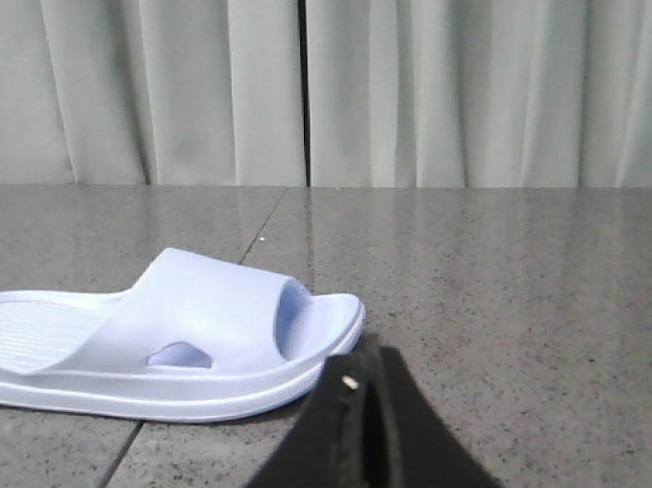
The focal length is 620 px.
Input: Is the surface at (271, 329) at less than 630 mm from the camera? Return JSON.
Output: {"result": true}
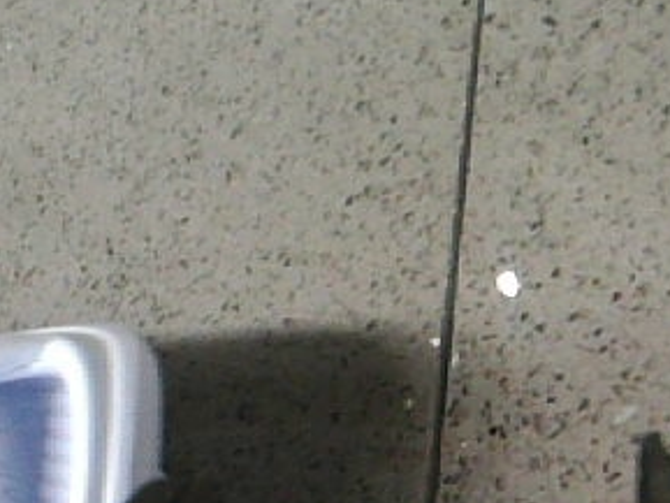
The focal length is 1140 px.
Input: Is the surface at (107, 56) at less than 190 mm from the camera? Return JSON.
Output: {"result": false}
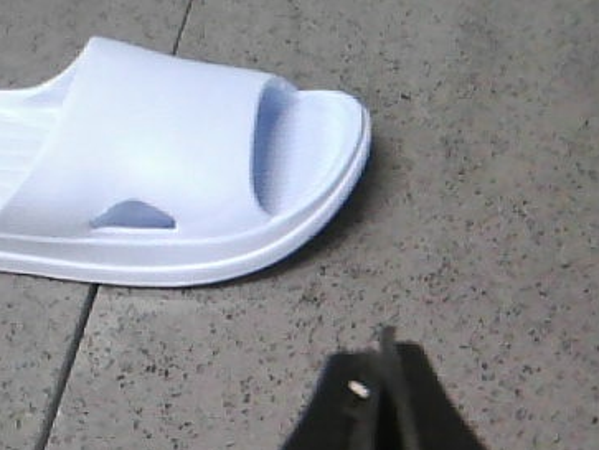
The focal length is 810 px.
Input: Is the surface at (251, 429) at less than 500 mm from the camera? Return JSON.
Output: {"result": true}
